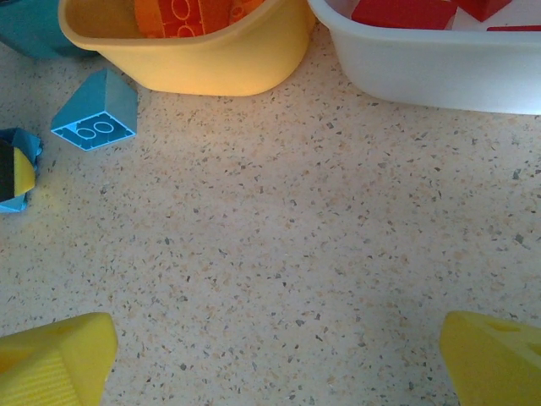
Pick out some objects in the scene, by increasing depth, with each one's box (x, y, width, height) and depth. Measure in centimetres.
1. white plastic bin: [309, 0, 232, 114]; 13.1 cm
2. yellow plastic bin: [59, 0, 256, 96]; 17.5 cm
3. blue toy block: [51, 69, 87, 82]; 21.9 cm
4. black and yellow block: [0, 140, 36, 62]; 22.9 cm
5. blue toy block: [0, 0, 96, 58]; 24.9 cm

